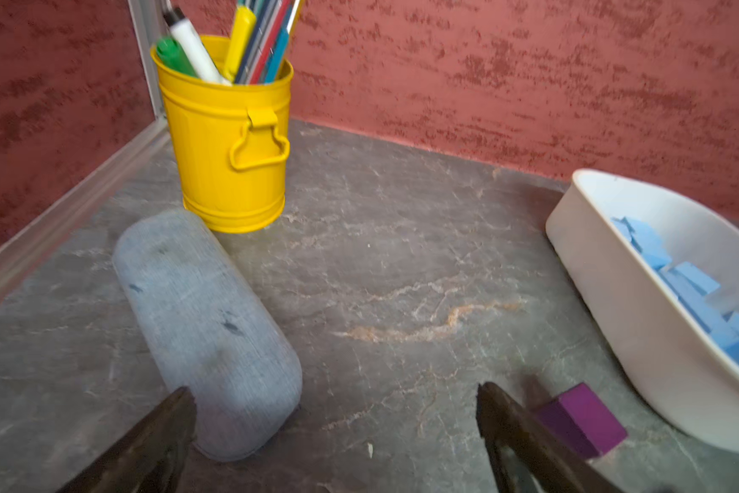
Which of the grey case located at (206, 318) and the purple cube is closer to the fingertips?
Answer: The grey case
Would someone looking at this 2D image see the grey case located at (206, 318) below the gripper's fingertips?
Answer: No
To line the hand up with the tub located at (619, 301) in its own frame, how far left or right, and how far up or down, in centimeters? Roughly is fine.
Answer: Right by 22 cm and down by 6 cm
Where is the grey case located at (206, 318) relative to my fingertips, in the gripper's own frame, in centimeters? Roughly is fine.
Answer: Left by 7 cm, down by 2 cm and forward by 6 cm
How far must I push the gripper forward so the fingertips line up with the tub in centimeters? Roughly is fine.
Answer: About 12 cm
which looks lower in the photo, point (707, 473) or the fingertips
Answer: Point (707, 473)
